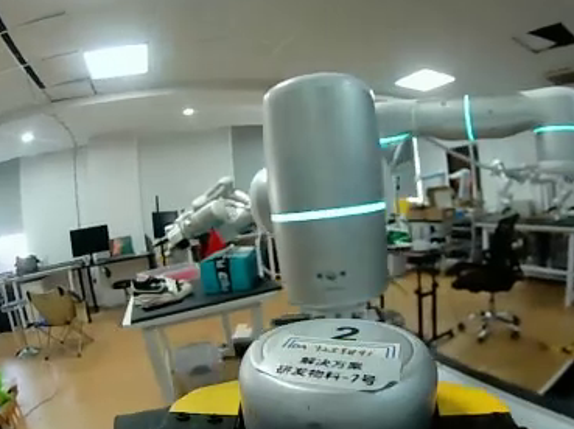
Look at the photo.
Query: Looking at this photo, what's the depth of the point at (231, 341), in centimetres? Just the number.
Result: 239.3
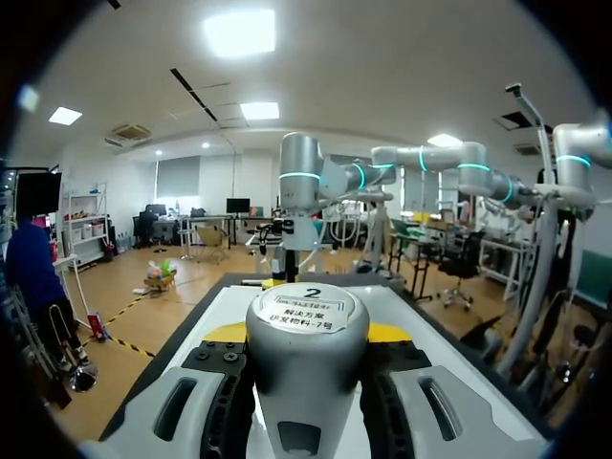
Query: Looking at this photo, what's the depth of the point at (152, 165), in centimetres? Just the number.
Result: 419.6
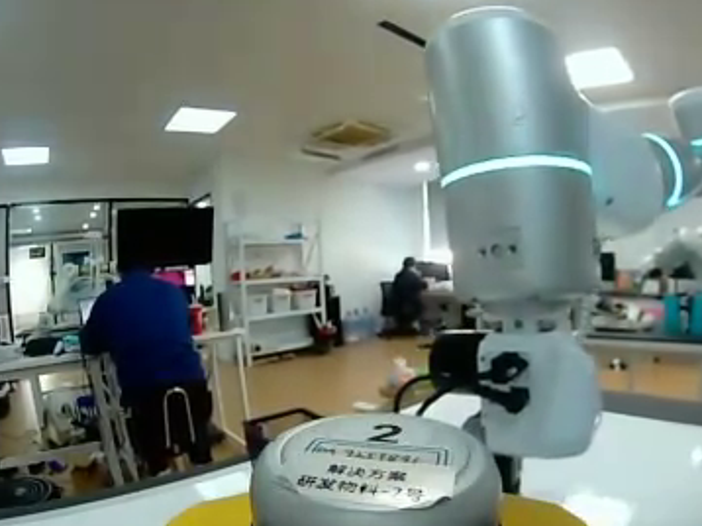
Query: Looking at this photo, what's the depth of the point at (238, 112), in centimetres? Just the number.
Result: 375.0
